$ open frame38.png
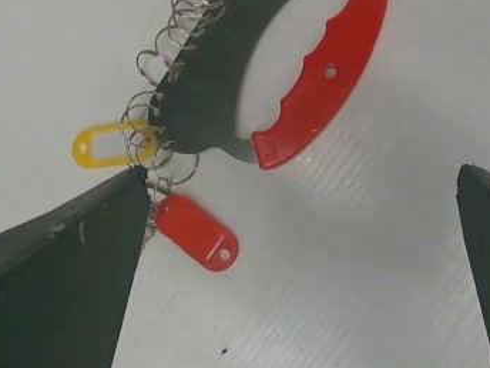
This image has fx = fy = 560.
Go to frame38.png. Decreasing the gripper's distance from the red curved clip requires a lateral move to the right.
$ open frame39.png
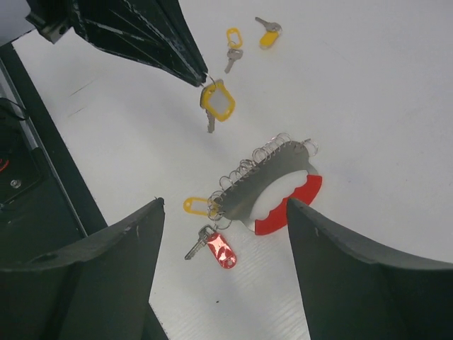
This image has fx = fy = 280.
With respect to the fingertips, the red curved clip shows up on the right side of the frame.
